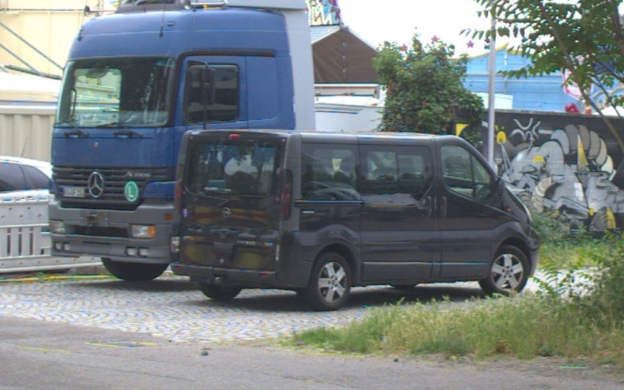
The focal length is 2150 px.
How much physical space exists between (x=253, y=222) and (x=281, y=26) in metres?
3.78

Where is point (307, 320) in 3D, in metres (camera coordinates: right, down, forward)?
(-0.04, 1.26, 21.83)

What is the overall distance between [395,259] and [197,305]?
223cm

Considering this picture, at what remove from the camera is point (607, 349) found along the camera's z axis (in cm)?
1658

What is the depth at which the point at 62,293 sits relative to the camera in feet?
83.0

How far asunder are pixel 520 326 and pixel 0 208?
12524 millimetres

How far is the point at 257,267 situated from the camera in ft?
75.6

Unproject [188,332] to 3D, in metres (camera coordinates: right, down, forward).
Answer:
(-1.16, 1.28, 20.07)

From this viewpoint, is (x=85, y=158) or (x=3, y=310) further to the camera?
(x=85, y=158)

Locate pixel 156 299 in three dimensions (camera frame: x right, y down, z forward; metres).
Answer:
(-1.74, 1.16, 24.10)

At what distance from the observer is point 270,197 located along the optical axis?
75.4 ft

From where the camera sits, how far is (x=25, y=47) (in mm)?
42981

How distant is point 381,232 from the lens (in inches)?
924

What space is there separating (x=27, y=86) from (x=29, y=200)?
8.52 meters

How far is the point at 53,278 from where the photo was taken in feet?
91.7

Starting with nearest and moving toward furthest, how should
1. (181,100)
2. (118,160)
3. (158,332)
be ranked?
(158,332) < (118,160) < (181,100)

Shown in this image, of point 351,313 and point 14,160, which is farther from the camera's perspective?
point 14,160

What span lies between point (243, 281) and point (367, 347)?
5.31m

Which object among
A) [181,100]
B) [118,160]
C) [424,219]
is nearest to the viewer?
[424,219]

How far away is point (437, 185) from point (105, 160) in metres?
4.32

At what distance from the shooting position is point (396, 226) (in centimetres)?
2364

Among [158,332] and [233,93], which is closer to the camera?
[158,332]

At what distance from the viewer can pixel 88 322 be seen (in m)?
20.7
